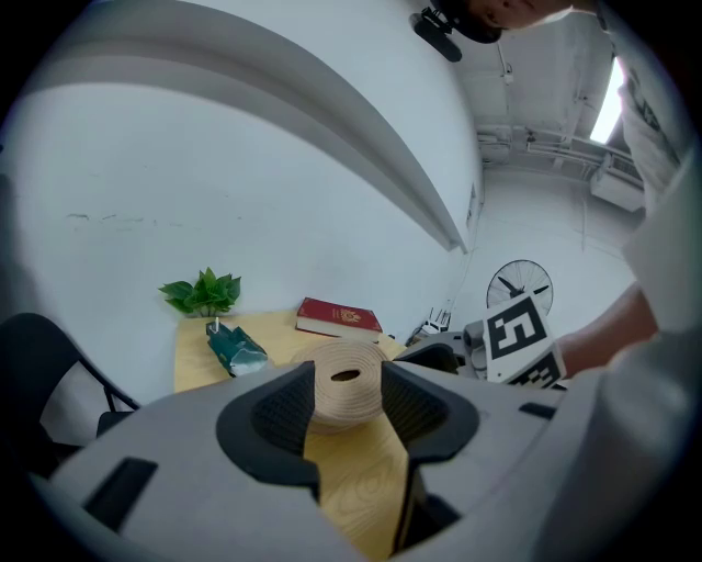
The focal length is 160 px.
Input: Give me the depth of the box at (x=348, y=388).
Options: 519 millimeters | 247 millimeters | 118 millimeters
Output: 247 millimeters
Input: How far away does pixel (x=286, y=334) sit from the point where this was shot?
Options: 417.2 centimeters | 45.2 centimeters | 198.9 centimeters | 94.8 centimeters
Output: 45.2 centimeters
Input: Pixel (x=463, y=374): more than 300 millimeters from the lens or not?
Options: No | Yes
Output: No
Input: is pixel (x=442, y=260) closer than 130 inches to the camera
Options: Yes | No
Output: Yes
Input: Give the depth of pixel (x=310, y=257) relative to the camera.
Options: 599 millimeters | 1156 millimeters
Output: 599 millimeters
